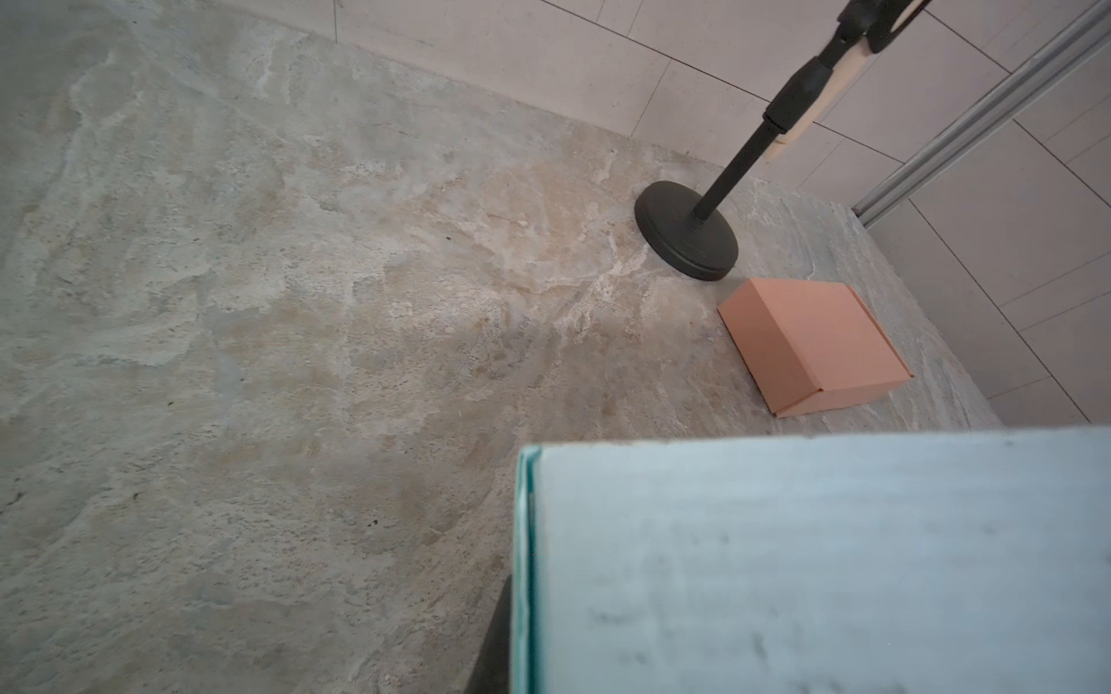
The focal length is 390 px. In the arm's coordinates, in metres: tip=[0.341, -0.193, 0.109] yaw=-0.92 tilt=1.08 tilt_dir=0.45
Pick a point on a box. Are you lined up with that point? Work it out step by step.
Box: at (823, 360)
Going straight down, the gripper lands at: (533, 593)
Gap right in the image ≈ 0.269 m
Gap up in the image ≈ 0.165 m
Image right, in the arm's axes = (cos(yaw), sin(yaw)) = (cos(-0.92), sin(-0.92)) = (0.606, -0.796)
Image up, in the arm's axes = (-sin(yaw), cos(yaw)) = (0.796, 0.606)
Move = gap right × image right + gap up × image up = 0.269 × (0.606, -0.796) + 0.165 × (0.796, 0.606) = (0.294, -0.114) m
New position = tip + move = (0.341, -0.193) + (0.294, -0.114) = (0.635, -0.307) m
Length of the move = √(0.294² + (-0.114)²) = 0.315 m
Lined up (within 0.02 m)? 0.315 ≥ 0.02, so no
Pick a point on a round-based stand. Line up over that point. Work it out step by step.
Round-based stand: at (696, 247)
Going straight down, the gripper lands at: (533, 593)
Gap right in the image ≈ 0.194 m
Gap up in the image ≈ 0.281 m
Image right, in the arm's axes = (cos(yaw), sin(yaw)) = (cos(-0.92), sin(-0.92)) = (0.606, -0.796)
Image up, in the arm's axes = (-sin(yaw), cos(yaw)) = (0.796, 0.606)
Move = gap right × image right + gap up × image up = 0.194 × (0.606, -0.796) + 0.281 × (0.796, 0.606) = (0.341, 0.016) m
New position = tip + move = (0.341, -0.193) + (0.341, 0.016) = (0.682, -0.177) m
Length of the move = √(0.341² + 0.016²) = 0.341 m
Already lined up (within 0.02 m)? 0.341 ≥ 0.02, so no
